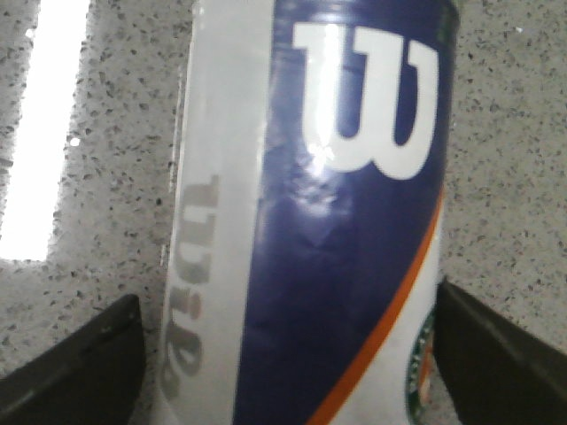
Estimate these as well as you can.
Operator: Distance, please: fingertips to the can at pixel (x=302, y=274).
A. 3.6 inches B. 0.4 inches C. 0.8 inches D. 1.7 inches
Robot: D
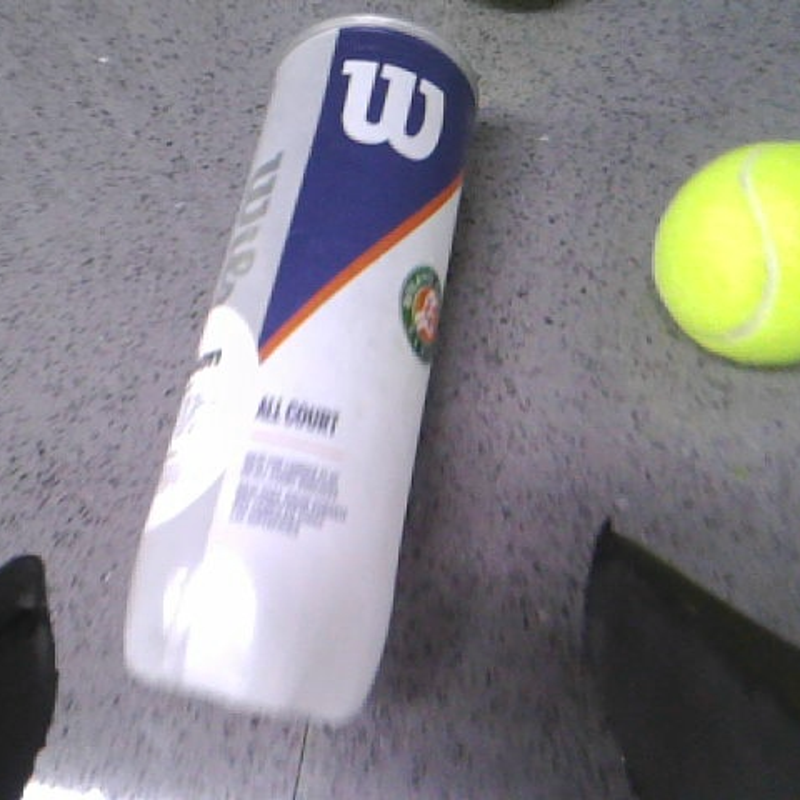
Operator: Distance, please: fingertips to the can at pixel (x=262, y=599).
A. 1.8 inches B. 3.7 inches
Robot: B
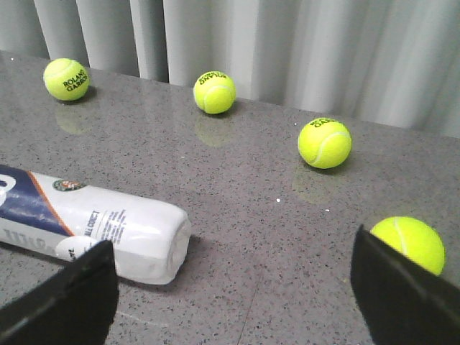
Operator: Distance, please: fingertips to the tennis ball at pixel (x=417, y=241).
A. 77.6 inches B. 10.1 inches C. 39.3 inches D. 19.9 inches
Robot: B
